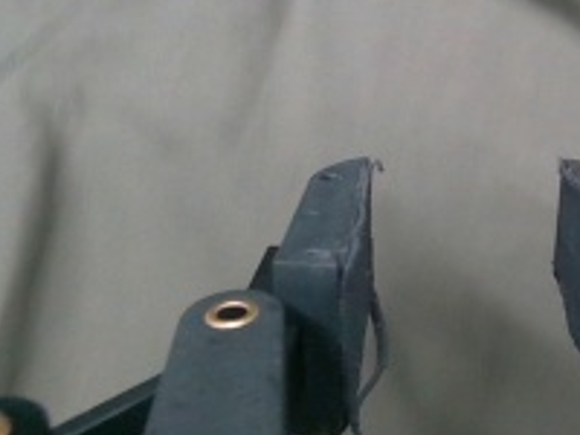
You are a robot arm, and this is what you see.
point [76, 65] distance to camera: 7 inches.
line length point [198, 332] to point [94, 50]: 5 inches.
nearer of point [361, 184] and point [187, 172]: Point [361, 184].
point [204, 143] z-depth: 7 inches.
